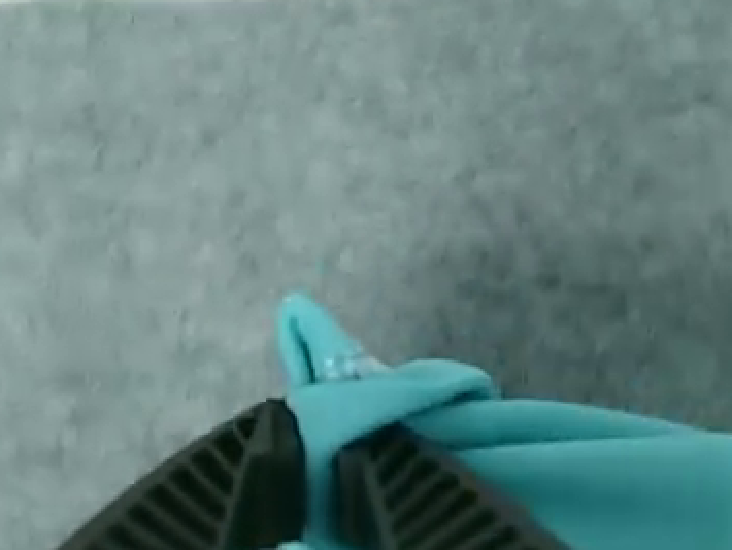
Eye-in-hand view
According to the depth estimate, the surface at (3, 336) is 253 mm from the camera.
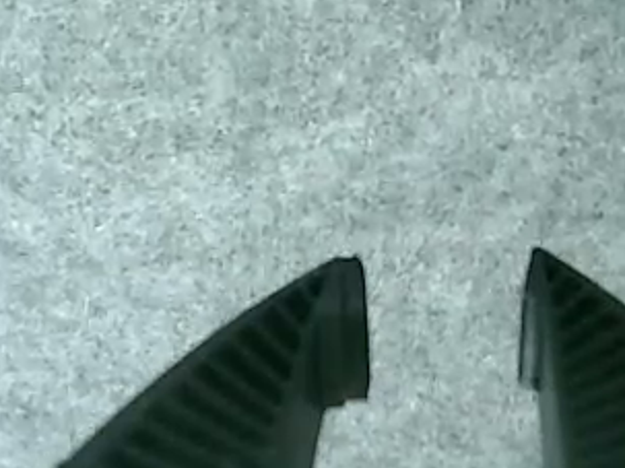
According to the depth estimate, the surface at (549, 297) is 121 mm from the camera.
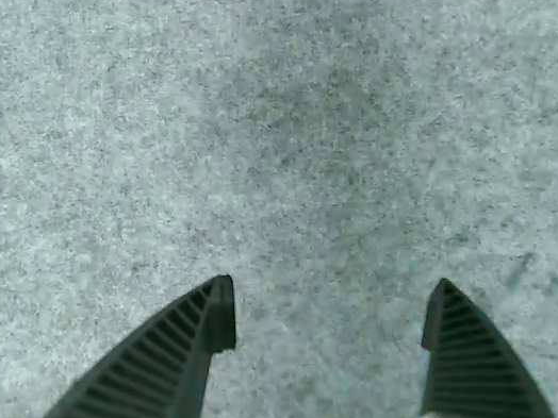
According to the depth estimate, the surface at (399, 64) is 207 mm from the camera.
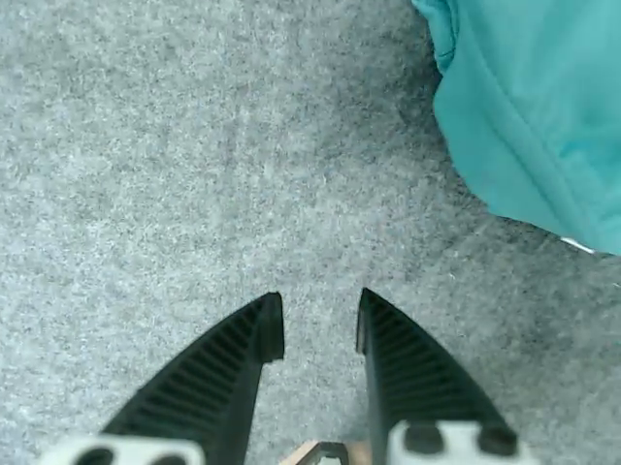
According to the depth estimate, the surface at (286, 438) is 232 mm from the camera.
